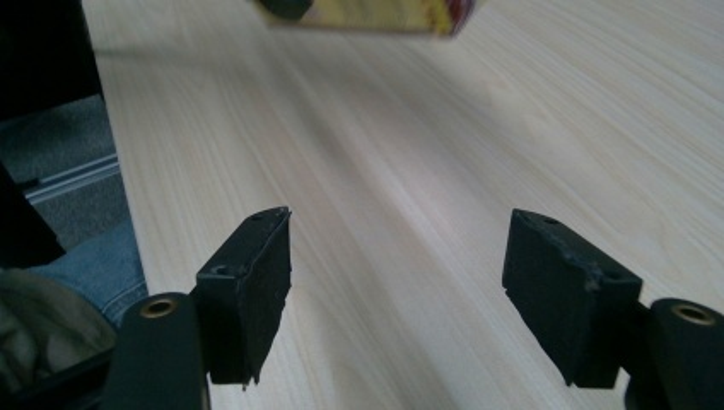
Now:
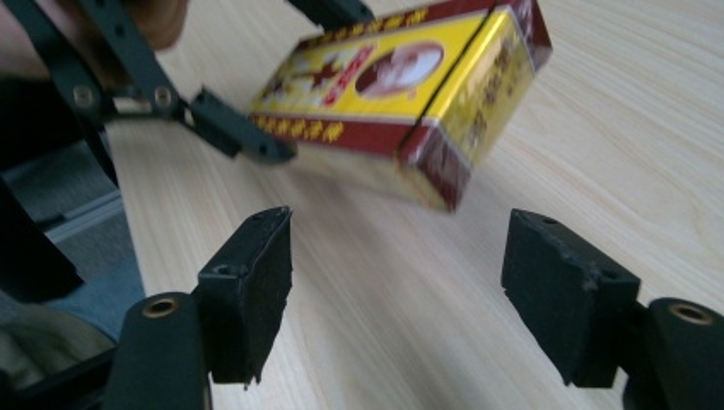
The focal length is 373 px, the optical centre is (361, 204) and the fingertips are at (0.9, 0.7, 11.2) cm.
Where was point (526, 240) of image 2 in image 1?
[529, 239]
